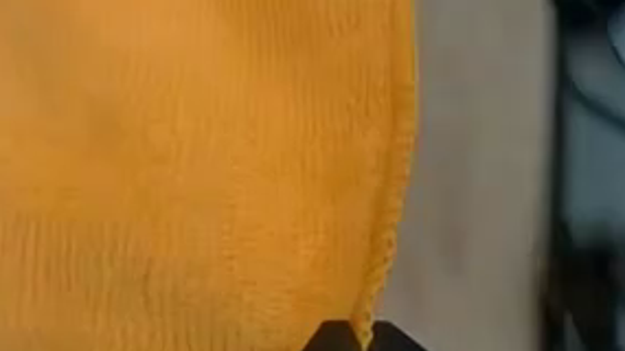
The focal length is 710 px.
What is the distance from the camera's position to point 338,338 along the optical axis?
0.095m

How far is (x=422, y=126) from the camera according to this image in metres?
0.415

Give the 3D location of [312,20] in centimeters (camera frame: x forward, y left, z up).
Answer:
(17.5, 0.0, 3.7)

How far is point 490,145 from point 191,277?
31.9 centimetres

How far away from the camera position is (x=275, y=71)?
173 mm

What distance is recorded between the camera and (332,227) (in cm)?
15.8

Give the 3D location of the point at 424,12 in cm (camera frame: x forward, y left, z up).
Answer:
(45.3, -6.9, 10.1)

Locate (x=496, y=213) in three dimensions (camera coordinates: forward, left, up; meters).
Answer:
(0.422, -0.108, -0.023)

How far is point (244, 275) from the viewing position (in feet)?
0.502

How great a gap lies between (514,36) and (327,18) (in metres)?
0.350

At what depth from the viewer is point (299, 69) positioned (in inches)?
6.78

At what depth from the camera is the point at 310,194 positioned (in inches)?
6.34

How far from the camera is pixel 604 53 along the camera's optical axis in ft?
1.792

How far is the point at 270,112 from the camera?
0.169 meters

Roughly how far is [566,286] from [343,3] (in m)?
0.276
